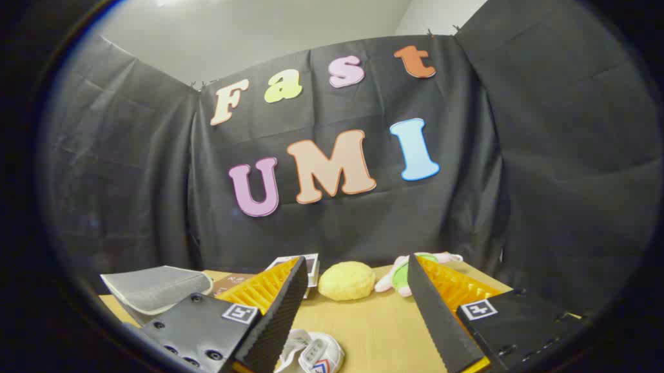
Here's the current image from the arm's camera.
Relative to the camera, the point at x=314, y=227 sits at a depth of 99.7 centimetres.
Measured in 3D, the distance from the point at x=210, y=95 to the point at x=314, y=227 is 130.5 centimetres.
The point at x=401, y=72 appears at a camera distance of 97.4 centimetres.
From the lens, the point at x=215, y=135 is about 117.1 centimetres away.
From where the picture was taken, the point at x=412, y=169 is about 90.1 centimetres away.
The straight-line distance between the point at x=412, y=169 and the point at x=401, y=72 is 65.3 centimetres.
